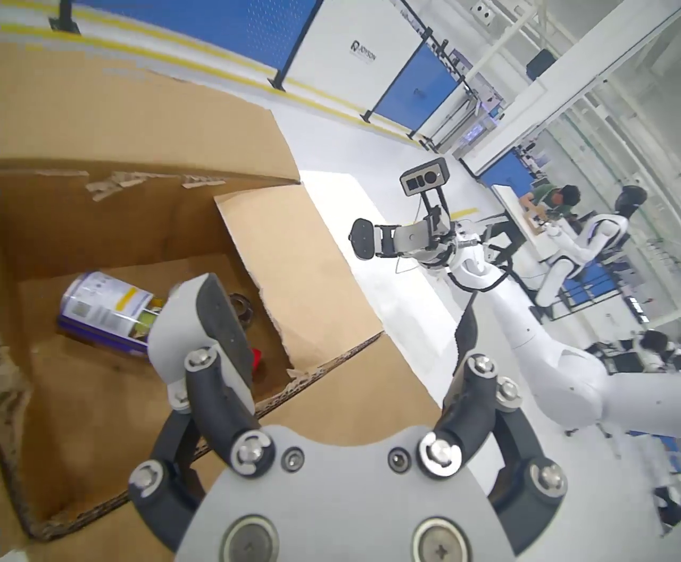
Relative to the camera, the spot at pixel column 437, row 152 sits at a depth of 15.6 ft.
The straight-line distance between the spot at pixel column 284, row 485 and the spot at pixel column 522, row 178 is 22.1 ft.
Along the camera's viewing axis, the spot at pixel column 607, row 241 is 6.1 ft out.
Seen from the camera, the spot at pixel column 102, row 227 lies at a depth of 0.8 ft.
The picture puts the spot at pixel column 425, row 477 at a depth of 0.2 ft.
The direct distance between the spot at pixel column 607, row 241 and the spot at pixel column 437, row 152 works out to 11.8 ft.
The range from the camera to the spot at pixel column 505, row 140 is 16.7 ft.
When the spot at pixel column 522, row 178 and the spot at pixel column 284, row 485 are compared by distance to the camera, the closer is the spot at pixel column 284, row 485.
